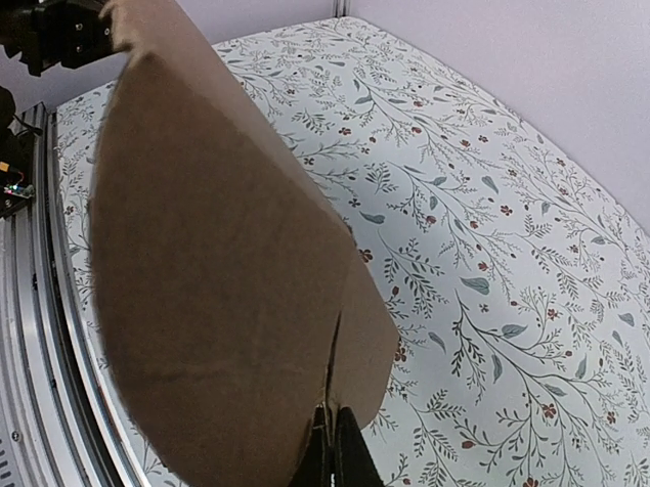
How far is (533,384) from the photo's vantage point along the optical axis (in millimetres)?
273

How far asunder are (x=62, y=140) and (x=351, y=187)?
18.15 inches

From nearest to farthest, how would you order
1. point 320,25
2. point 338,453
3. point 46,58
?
point 338,453
point 46,58
point 320,25

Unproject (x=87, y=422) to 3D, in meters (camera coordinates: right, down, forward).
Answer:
(-0.213, 0.161, 0.235)

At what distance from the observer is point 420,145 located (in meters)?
0.450

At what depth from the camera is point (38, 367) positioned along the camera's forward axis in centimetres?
24.6

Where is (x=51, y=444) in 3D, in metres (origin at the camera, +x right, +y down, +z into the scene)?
(-0.244, 0.180, 0.208)

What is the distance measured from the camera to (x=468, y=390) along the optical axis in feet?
0.890

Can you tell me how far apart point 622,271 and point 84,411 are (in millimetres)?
642

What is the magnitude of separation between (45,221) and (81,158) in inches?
4.43

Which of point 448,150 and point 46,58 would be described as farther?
point 448,150

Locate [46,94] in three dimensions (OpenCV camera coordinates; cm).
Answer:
(-55.8, -29.7, 50.0)

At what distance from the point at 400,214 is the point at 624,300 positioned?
1.055 feet

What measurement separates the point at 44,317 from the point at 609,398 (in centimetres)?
59.9

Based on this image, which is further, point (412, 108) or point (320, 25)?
point (320, 25)

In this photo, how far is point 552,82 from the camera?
447 mm

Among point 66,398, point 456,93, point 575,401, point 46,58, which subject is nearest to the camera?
point 46,58

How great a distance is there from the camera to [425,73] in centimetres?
58.1

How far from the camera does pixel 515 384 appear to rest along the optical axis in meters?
0.274

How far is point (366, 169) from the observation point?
1.365ft

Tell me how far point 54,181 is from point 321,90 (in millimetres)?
427

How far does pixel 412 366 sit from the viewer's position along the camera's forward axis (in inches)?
11.16

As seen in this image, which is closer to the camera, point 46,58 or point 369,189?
point 46,58
